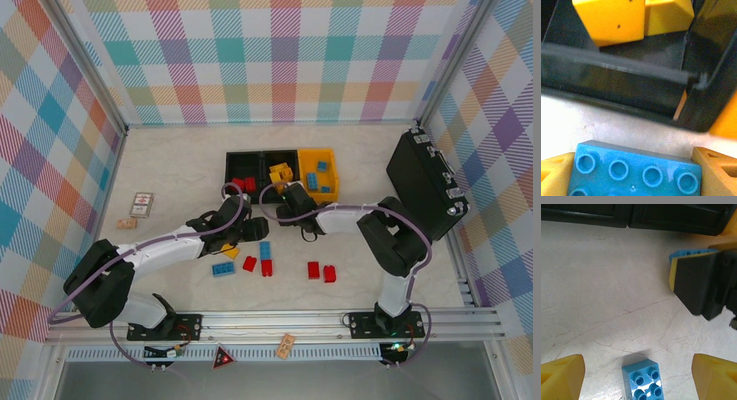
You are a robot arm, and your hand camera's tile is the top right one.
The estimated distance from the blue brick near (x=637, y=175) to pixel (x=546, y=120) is 7.0 cm.
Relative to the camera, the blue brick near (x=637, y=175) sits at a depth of 7.5 cm.
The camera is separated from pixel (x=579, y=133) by 10.1 cm.
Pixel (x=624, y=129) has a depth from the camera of 10.1 cm.
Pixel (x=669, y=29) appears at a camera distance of 10.6 cm.
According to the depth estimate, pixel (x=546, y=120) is 10.3 cm from the camera.
